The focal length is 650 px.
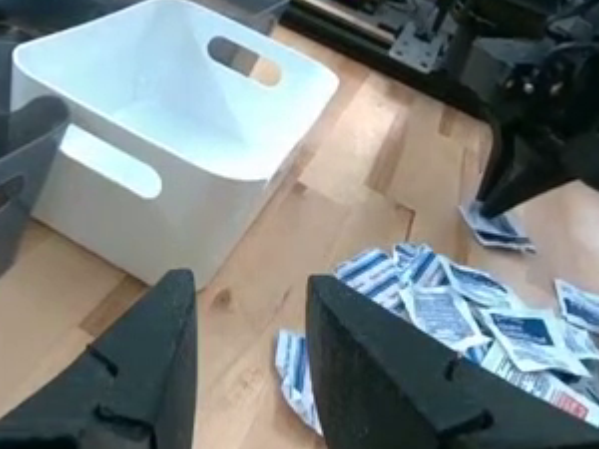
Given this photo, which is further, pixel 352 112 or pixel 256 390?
pixel 352 112

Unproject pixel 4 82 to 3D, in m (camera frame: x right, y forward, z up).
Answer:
(-0.154, 0.315, 0.074)

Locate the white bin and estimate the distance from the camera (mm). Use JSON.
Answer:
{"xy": [176, 122], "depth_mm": 466}

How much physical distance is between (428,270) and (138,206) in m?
0.209

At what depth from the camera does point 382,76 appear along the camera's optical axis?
78.8 cm

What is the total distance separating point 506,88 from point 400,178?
0.144 m

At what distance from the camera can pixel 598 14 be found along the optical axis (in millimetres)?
428

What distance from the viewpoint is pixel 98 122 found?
0.282 m

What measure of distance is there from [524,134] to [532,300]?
0.121 metres

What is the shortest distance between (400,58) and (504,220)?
281 millimetres

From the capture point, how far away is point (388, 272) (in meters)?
0.418

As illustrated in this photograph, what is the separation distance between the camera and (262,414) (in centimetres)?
31.0

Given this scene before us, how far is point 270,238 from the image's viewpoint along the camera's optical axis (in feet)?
1.386

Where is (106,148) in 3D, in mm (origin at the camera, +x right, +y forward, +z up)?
(-93, 301, 37)

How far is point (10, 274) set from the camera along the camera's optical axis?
305 mm

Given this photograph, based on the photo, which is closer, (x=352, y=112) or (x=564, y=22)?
(x=564, y=22)

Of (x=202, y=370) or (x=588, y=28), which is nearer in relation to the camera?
(x=202, y=370)

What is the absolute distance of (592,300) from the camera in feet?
1.630
